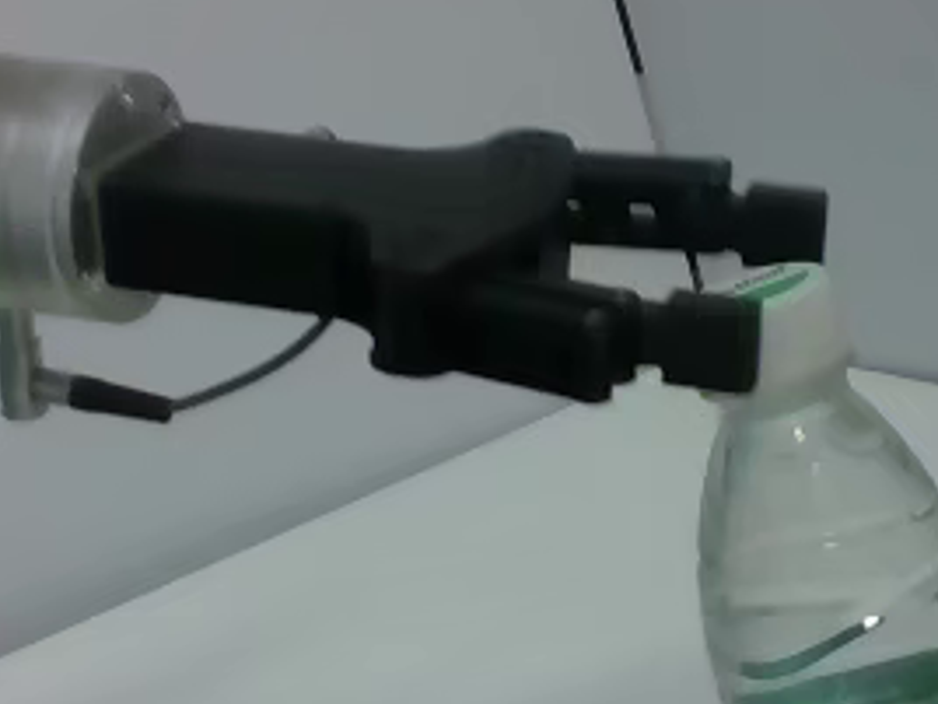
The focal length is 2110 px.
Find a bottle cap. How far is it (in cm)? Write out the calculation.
Location: (799, 323)
Edge pixels: (774, 266), (804, 388)
Span in the image = √((804 − 774)² + (388 − 266)²) = 126 px
True span ≈ 2.6 cm
Distance = focal length × true span / span in the image = 2110 × 2.6 / 126 = 43.5 cm
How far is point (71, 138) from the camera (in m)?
0.437
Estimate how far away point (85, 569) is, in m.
0.950
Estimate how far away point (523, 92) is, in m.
1.017
